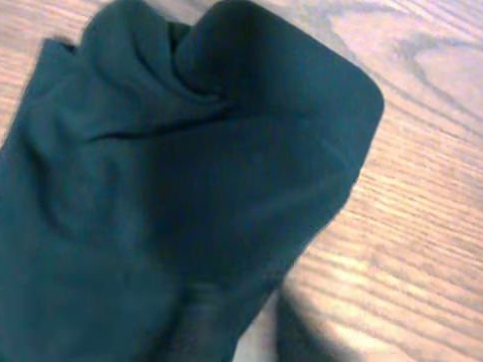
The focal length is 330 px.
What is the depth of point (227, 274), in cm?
22.0
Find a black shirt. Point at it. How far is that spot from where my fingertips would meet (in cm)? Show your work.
Where the fingertips would meet: pixel (228, 297), depth ≈ 9.5 cm
Black shirt: pixel (170, 202), depth ≈ 21.8 cm
Forward = object depth - fingertip depth = 21.8 - 9.5 = 12.3 cm
Right of the fingertips ≈ -4.0 cm
Down from the fingertips ≈ -2.0 cm
Distance = √(forward² + right² + down²) = √(12.3² + (-4.0)² + (-2.0)²) = 13.1 cm
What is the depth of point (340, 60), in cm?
26.0
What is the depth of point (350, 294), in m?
0.243
